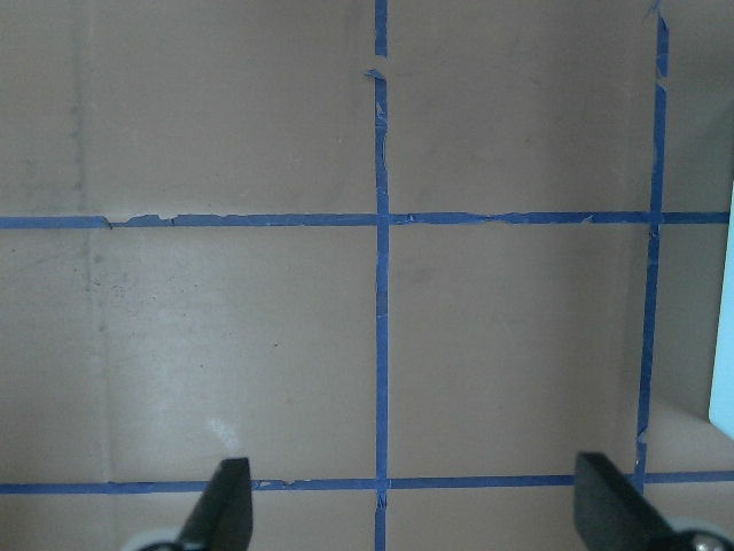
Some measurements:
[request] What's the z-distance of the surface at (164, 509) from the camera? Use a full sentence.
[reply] Seen from the camera, the surface at (164, 509) lies at a depth of 48.5 cm.
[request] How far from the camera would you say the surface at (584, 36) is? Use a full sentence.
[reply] The picture puts the surface at (584, 36) at a depth of 44.1 cm.
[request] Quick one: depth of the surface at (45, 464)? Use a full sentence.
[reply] Looking through the camera, the surface at (45, 464) is about 47.8 cm away.
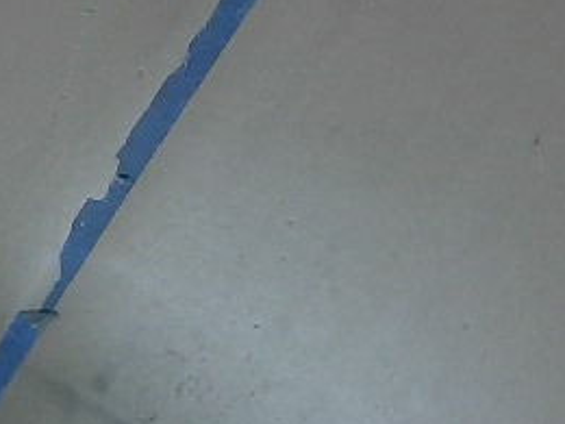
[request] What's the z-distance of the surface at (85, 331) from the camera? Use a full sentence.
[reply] Seen from the camera, the surface at (85, 331) lies at a depth of 34.1 cm.
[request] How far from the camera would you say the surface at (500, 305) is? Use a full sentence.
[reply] The picture puts the surface at (500, 305) at a depth of 35.5 cm.
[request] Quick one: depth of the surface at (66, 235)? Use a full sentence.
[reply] Looking through the camera, the surface at (66, 235) is about 33.3 cm away.
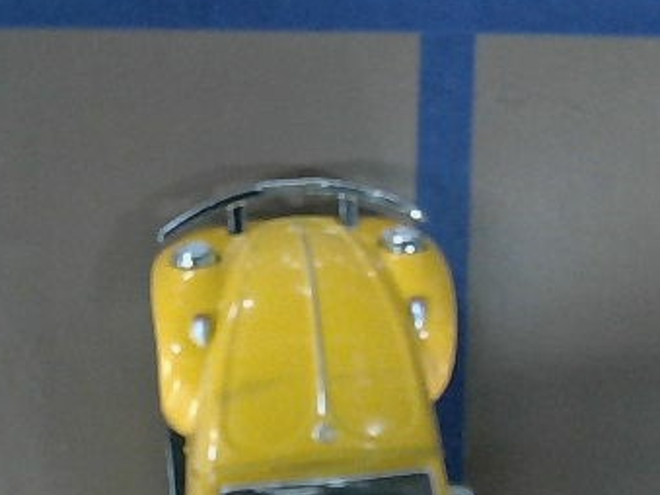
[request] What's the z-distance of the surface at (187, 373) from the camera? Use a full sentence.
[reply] Seen from the camera, the surface at (187, 373) lies at a depth of 13.7 cm.
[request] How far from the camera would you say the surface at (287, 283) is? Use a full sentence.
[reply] The picture puts the surface at (287, 283) at a depth of 13.6 cm.
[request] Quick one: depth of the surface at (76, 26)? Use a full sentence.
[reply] Looking through the camera, the surface at (76, 26) is about 14.9 cm away.
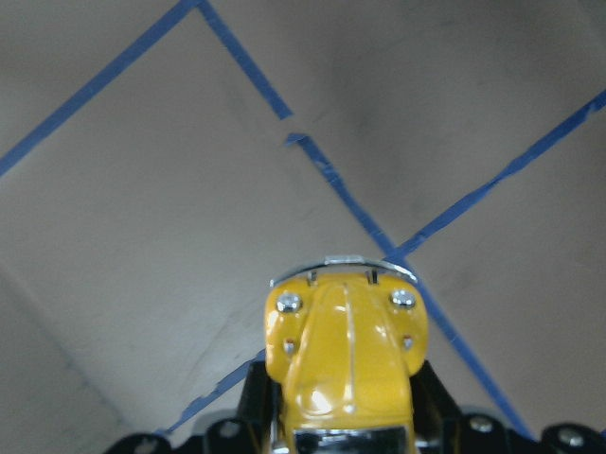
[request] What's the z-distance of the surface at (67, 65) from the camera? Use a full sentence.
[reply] Seen from the camera, the surface at (67, 65) lies at a depth of 31.0 cm.
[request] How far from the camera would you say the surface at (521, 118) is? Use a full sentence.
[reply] The picture puts the surface at (521, 118) at a depth of 32.4 cm.
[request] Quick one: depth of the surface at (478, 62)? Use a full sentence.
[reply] Looking through the camera, the surface at (478, 62) is about 31.6 cm away.
